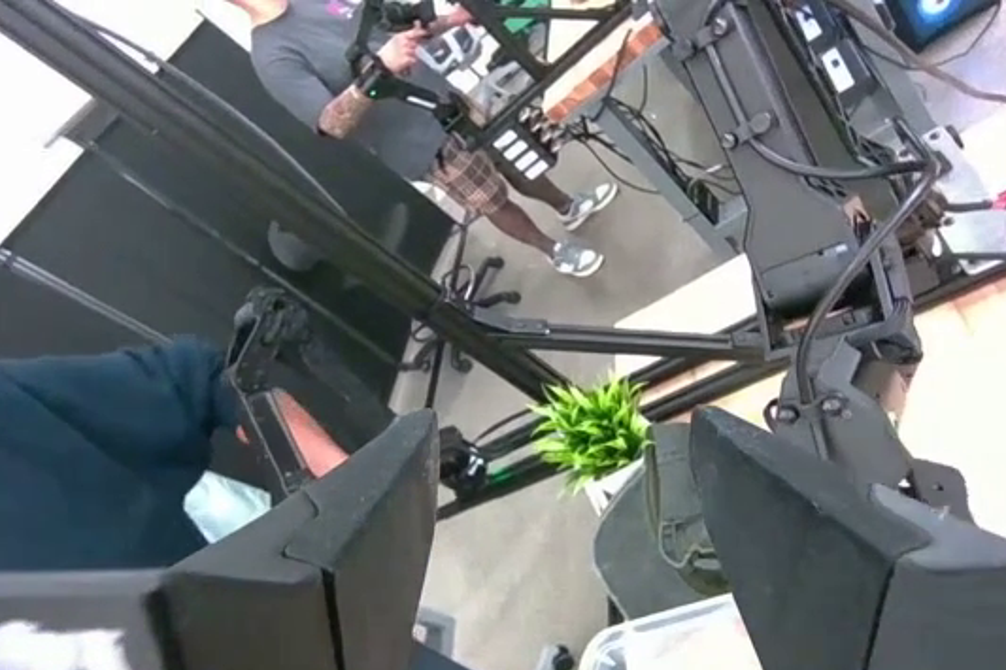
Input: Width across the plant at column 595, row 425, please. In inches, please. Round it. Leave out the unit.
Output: 5
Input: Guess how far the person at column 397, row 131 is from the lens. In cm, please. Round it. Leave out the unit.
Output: 196
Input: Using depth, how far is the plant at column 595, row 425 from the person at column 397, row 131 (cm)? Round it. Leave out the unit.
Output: 161
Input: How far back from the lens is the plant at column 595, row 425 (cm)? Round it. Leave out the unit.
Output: 61
